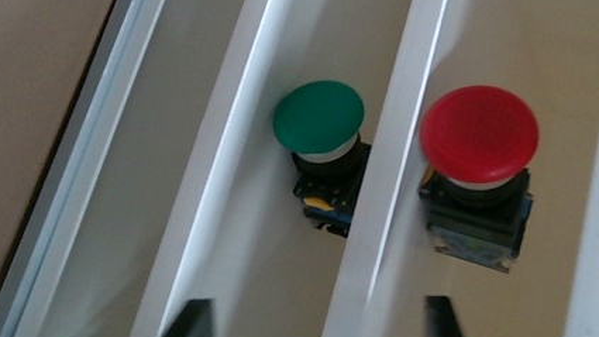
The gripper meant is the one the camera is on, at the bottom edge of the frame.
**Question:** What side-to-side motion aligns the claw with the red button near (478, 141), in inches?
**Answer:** right 2.0 inches

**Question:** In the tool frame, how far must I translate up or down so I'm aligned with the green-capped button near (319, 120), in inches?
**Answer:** up 2.1 inches

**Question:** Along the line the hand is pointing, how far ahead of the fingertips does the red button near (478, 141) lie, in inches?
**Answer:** 0.8 inches

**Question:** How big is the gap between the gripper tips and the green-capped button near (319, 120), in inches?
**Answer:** 3.6 inches

